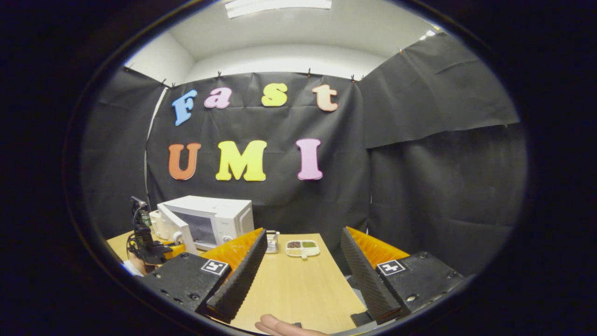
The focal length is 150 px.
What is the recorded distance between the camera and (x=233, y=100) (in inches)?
35.61

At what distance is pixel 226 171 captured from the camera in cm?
88.6

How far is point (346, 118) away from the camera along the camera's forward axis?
97.8 centimetres

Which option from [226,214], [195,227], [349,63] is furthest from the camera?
[349,63]

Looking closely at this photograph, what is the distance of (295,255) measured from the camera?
0.56 m

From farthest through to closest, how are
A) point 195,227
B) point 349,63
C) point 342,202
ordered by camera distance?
point 349,63 > point 342,202 > point 195,227

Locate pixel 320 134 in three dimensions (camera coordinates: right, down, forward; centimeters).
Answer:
(13.6, -28.0, 95.6)

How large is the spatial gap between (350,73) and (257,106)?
0.92 metres

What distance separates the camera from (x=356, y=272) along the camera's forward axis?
3.35 inches

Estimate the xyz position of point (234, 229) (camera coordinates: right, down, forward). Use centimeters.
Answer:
(-23.1, 23.5, 45.6)

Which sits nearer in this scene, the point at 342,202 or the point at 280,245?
the point at 280,245

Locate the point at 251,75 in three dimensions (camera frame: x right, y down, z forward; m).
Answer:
(-0.385, -0.858, 0.912)

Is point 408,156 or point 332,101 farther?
point 332,101

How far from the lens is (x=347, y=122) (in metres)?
0.98

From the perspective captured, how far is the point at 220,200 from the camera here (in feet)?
2.19

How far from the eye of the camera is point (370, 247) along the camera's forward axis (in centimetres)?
9.8

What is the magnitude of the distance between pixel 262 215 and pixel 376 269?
0.91 meters

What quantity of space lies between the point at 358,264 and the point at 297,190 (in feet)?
2.76

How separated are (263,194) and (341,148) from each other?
617mm

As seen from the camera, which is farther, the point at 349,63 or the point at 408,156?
the point at 349,63

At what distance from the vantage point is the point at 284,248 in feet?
2.06

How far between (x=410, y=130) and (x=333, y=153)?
0.52 metres

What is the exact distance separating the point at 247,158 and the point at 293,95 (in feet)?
1.98
